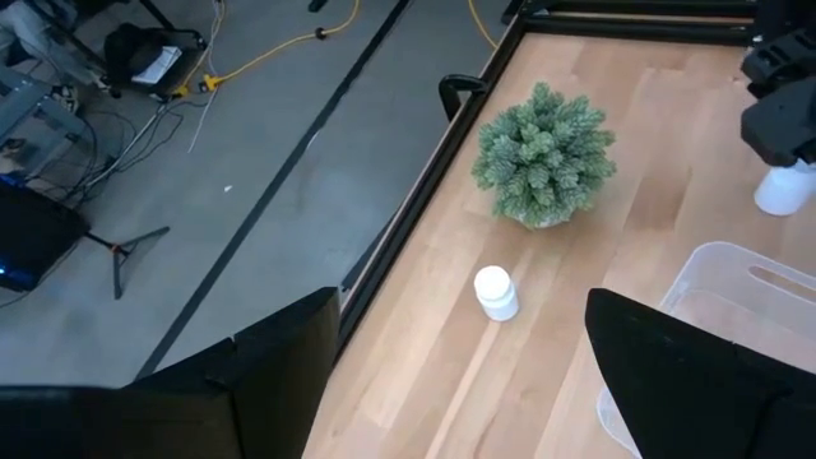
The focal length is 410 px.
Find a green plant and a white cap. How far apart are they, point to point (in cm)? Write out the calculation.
Green plant: pixel (542, 161), depth ≈ 41.0 cm
White cap: pixel (491, 282), depth ≈ 41.5 cm
Gap in the image plane ≈ 13.1 cm
Depth gap = 41.5 − 41.0 = 0.5 cm
Distance = √(gap in the image plane² + depth gap²) = √(13.1² + 0.5²) = 13.1 cm
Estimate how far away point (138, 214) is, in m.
2.234
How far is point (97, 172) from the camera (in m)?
2.537
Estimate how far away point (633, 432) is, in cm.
8.4
